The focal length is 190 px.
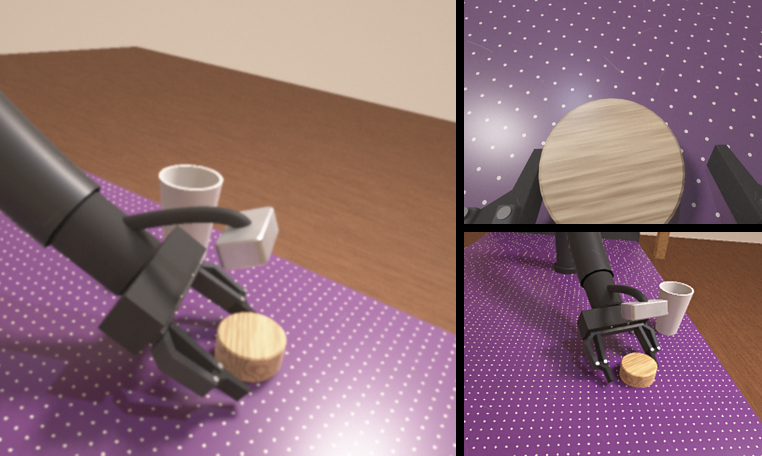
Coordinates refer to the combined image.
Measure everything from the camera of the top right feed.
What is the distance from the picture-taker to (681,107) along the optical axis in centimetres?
12.4

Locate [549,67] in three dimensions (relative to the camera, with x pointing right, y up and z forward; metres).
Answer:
(-0.045, 0.031, 0.133)

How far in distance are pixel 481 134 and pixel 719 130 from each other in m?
0.15

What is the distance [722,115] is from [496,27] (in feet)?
0.57

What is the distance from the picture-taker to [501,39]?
0.463 ft

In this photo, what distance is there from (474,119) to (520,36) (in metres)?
0.07

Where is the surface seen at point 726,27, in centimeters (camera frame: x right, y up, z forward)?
(9.1, 6.8, 15.3)

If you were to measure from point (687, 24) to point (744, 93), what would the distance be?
0.07 metres

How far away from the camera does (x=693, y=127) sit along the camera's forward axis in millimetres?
119

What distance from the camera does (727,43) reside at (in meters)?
0.15

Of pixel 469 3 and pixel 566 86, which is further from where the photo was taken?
pixel 469 3

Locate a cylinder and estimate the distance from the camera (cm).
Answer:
(611, 166), 8.1 cm

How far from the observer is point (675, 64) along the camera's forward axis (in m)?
0.14

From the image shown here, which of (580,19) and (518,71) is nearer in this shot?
(518,71)

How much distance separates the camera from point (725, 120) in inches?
4.78

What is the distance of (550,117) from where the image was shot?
11.9cm

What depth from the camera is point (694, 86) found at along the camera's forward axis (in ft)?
0.43
